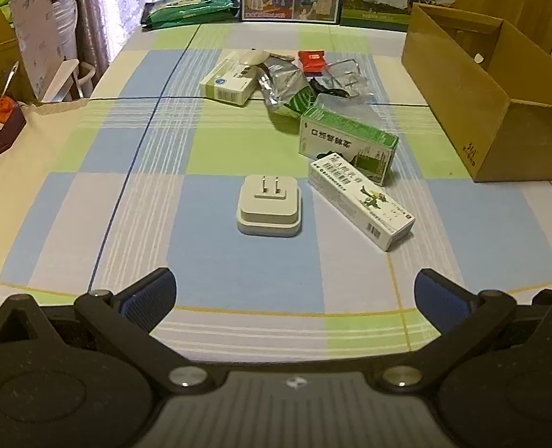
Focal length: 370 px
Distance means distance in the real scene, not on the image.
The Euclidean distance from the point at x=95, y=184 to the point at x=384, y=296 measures 35 cm.
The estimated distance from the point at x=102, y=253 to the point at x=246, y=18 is 62 cm.
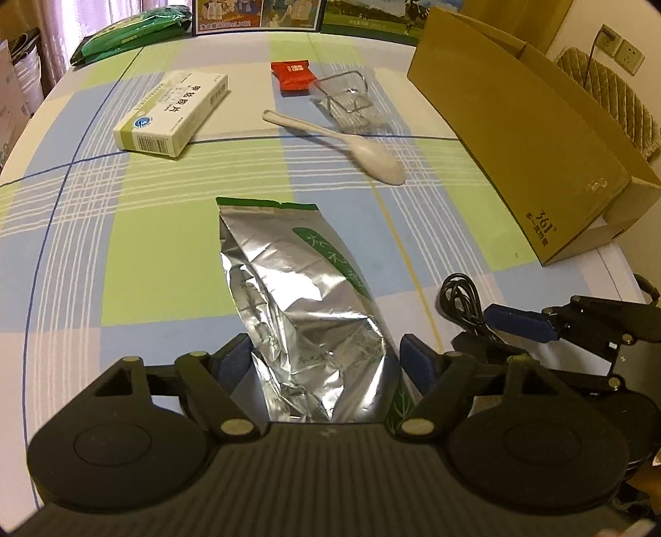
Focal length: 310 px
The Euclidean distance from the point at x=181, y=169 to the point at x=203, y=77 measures 12 cm.
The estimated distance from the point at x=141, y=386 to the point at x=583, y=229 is 30 cm.
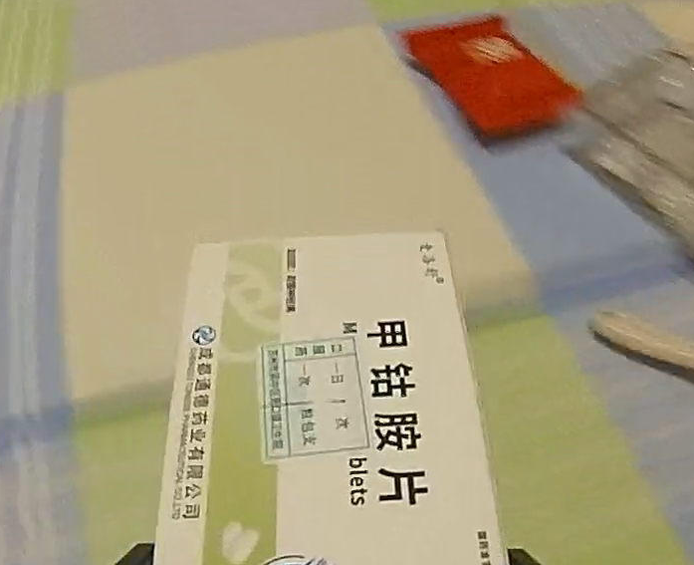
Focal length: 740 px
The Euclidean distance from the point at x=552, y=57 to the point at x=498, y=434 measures 20 cm.
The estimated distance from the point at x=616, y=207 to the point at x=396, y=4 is 16 cm.
